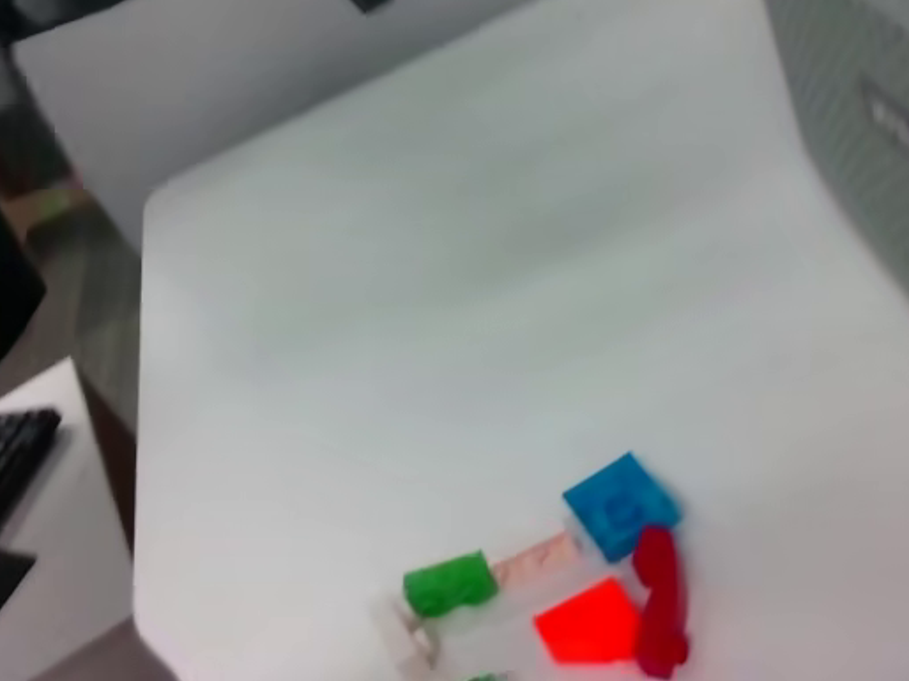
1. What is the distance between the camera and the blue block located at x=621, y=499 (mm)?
388
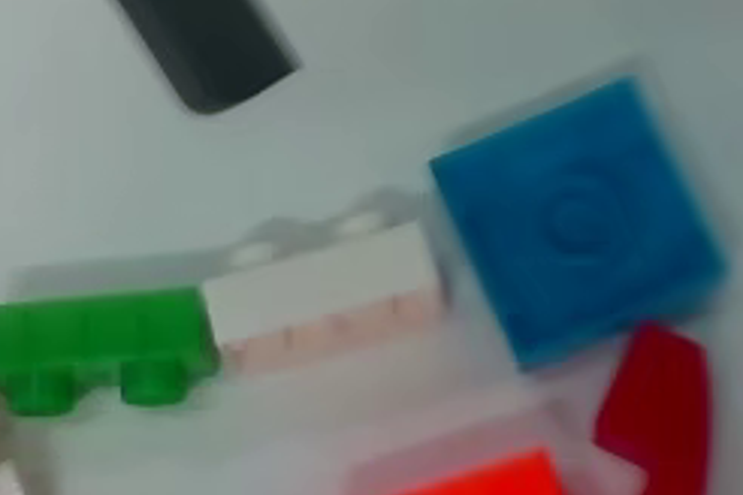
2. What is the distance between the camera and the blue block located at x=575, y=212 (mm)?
255
